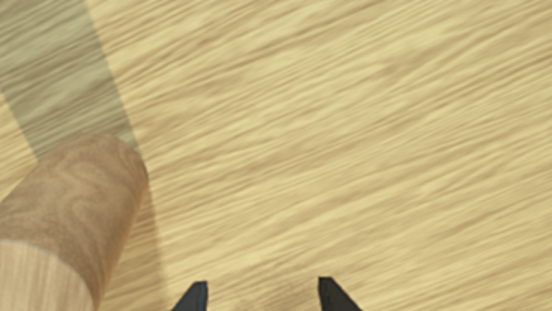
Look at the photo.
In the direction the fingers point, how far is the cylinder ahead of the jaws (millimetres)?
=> 14 mm
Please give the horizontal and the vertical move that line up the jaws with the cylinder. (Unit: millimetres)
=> left 62 mm; up 2 mm
